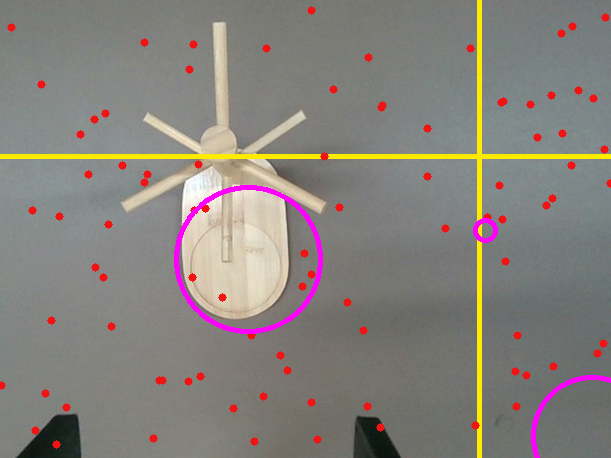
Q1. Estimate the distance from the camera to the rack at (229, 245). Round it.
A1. 45 cm

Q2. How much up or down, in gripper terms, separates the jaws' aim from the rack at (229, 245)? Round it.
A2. up 6 cm

